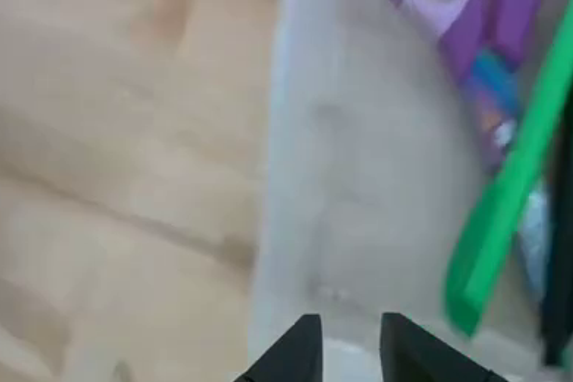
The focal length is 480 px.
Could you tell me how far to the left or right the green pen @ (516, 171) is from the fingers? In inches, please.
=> Roughly 2.2 inches to the right.
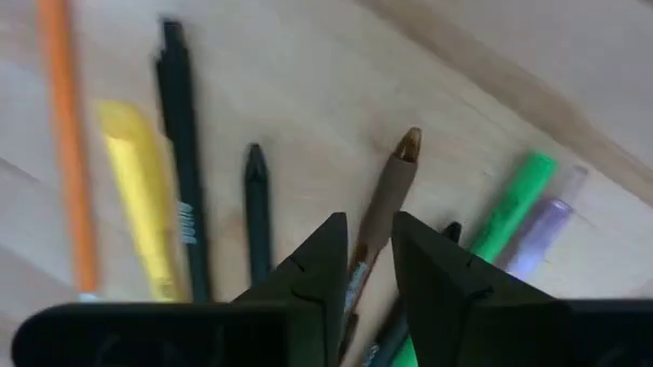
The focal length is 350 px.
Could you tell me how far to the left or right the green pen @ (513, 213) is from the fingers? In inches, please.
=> Roughly 1.9 inches to the right.
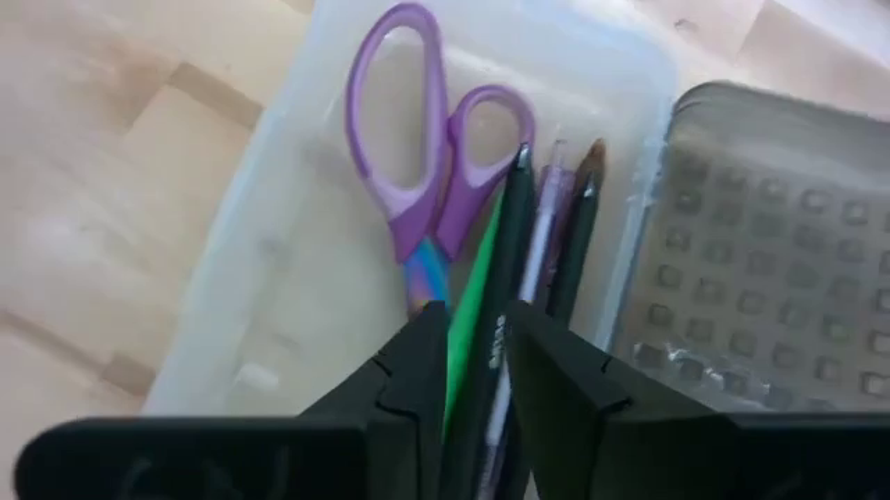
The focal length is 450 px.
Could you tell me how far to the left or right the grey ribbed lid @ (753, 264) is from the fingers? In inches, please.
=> Roughly 4.8 inches to the right.
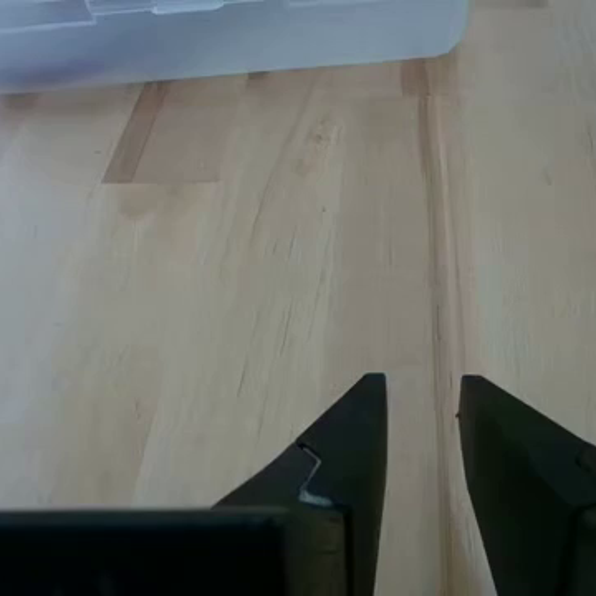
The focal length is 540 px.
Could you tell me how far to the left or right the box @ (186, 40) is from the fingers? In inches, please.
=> Roughly 3.4 inches to the left.
